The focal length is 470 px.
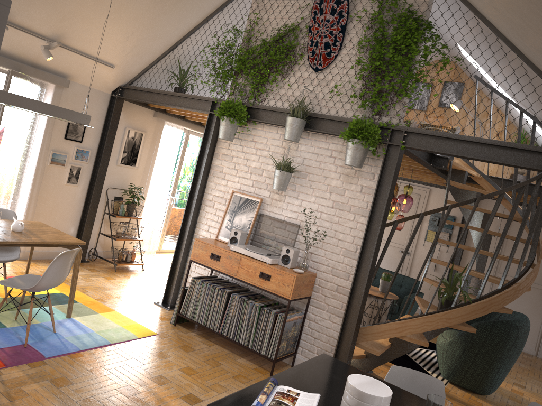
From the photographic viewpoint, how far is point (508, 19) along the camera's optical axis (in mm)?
3541

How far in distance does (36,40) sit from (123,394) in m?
3.95

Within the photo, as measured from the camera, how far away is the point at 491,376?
5.08 meters

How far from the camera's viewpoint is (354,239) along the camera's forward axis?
452cm

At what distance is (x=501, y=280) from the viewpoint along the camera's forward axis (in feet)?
14.5

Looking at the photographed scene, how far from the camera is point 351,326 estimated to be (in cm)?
440

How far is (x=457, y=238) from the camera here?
27.4ft

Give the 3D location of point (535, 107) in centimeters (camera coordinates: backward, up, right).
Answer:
(-524, 85, 295)

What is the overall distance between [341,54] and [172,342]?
334 centimetres

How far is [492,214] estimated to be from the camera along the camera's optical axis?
171 inches

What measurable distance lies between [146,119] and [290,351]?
4239mm

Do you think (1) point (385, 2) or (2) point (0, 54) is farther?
(2) point (0, 54)

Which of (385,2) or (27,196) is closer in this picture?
(385,2)

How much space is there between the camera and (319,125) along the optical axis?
15.8 feet

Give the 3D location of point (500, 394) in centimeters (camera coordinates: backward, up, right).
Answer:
(-537, -243, 263)

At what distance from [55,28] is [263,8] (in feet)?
7.66

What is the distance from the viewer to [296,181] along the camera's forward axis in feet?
16.2

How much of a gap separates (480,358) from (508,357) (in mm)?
296

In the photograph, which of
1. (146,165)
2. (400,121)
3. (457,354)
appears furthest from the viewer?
(146,165)

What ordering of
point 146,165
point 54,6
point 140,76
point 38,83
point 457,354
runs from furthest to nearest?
point 146,165 → point 140,76 → point 38,83 → point 457,354 → point 54,6

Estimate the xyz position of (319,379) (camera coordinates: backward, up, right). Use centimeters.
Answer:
(-217, -91, 22)

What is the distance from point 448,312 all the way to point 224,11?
14.1 ft

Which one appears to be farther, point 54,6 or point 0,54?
point 0,54
